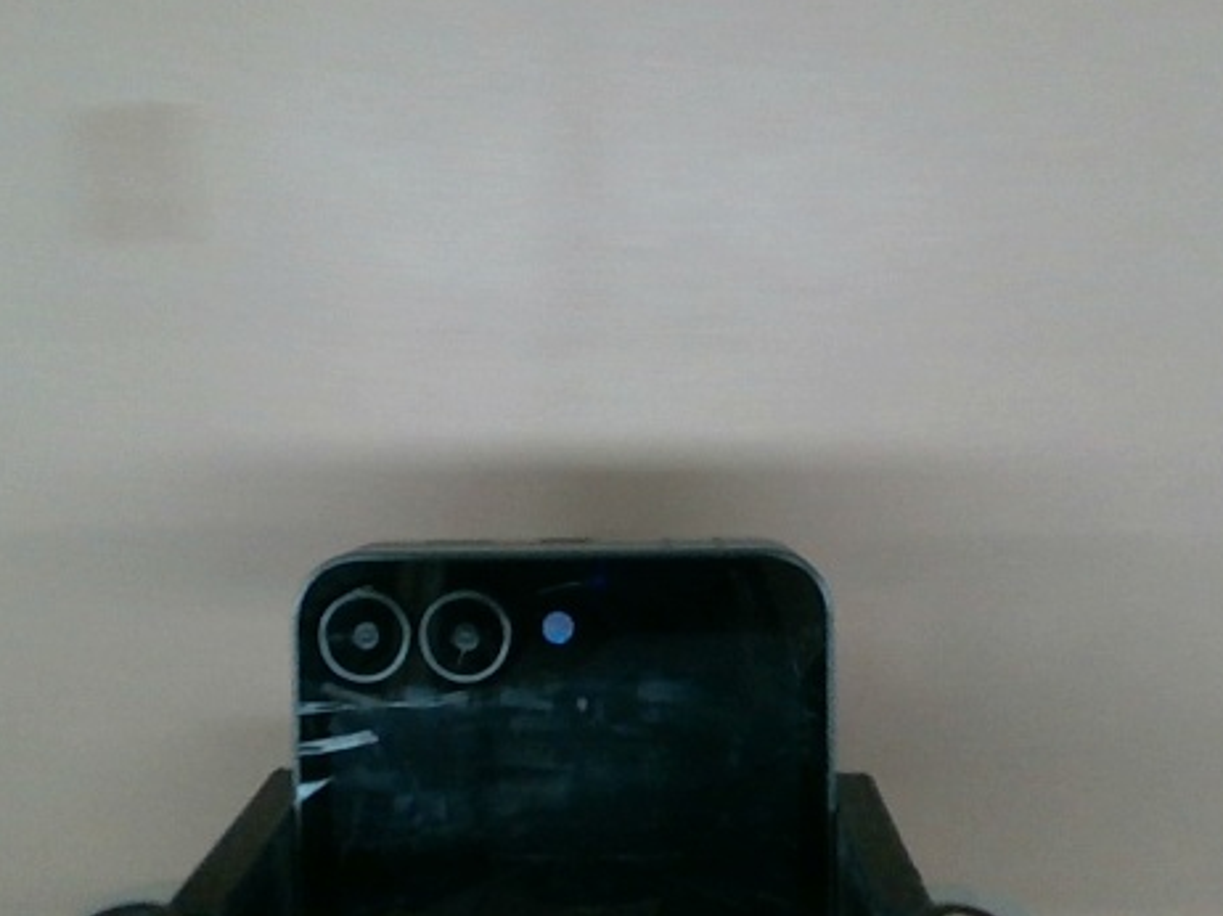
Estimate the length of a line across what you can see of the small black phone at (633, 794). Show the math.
Real size ≈ 7.1 cm
Edge pixels: (297, 794), (832, 794)
Apparent size = 832 - 297 = 535 px
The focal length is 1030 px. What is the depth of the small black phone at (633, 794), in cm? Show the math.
Distance = focal length * real size / apparent size = 1030 * 7.1 / 535 = 13.7 cm
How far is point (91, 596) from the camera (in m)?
0.230
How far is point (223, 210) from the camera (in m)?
0.224
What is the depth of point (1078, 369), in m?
0.229
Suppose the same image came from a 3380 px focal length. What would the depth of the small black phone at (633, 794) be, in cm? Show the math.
Distance = focal length * real size / apparent size = 3380 * 7.1 / 535 = 44.9 cm
